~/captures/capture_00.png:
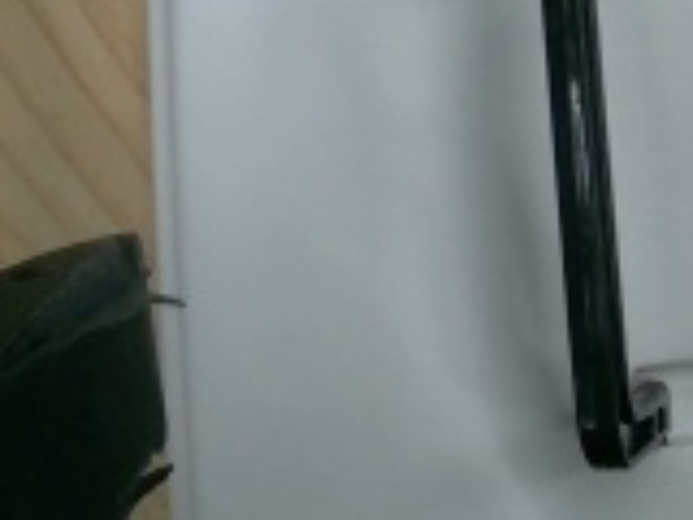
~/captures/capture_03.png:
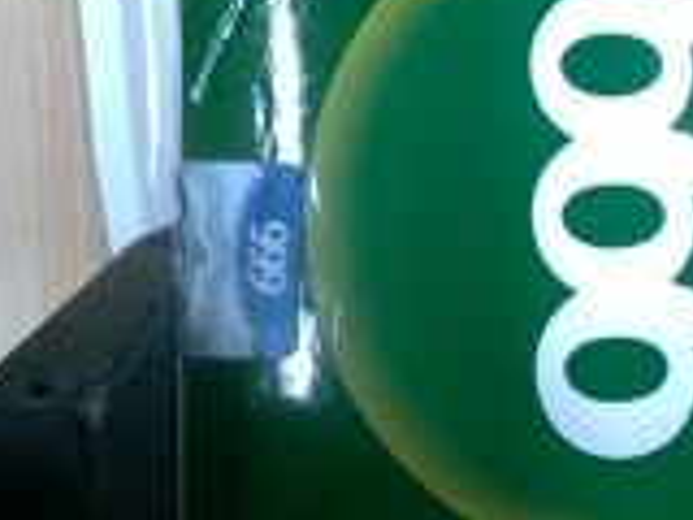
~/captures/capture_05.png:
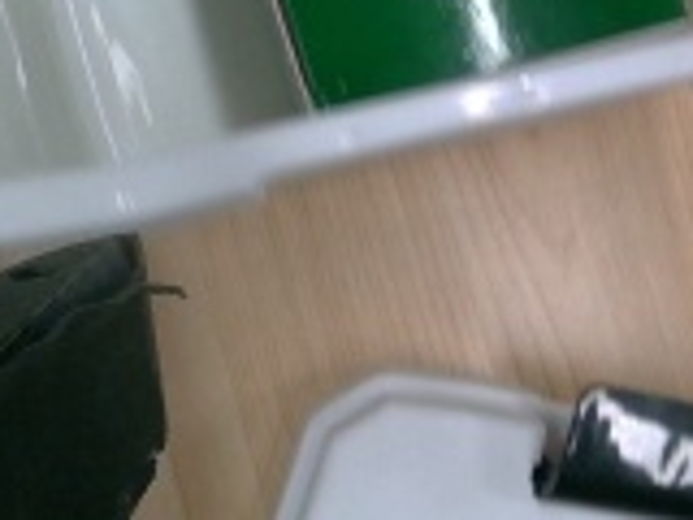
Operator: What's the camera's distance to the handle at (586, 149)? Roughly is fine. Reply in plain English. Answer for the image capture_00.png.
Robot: Around 0.14 m.
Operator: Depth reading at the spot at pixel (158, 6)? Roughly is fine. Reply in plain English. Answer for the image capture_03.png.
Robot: It's roughly 0.31 m from the lens.
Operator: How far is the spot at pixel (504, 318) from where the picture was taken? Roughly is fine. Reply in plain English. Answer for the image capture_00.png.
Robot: Its depth is about 0.17 m.
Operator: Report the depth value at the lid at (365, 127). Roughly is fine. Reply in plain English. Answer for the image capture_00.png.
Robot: Around 0.18 m.
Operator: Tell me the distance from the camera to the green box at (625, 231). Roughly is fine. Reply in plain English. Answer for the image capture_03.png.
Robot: I'd say 0.07 m.
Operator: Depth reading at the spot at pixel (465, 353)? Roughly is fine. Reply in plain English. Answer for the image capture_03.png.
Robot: Looks like 0.08 m.
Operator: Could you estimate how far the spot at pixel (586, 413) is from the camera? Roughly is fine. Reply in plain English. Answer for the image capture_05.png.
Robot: The depth is 0.21 m.
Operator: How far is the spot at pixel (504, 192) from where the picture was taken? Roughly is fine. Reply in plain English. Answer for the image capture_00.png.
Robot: Approximately 0.18 m.
